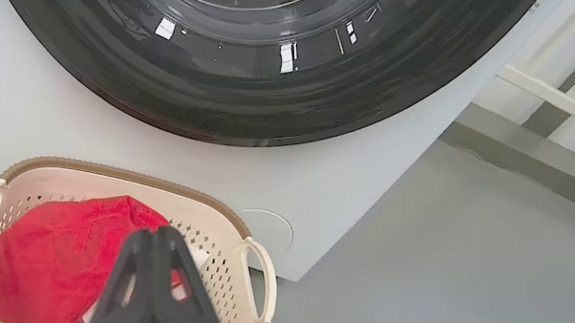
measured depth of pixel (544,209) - 140.5 cm.
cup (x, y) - No cup in view.
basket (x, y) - (117,179)
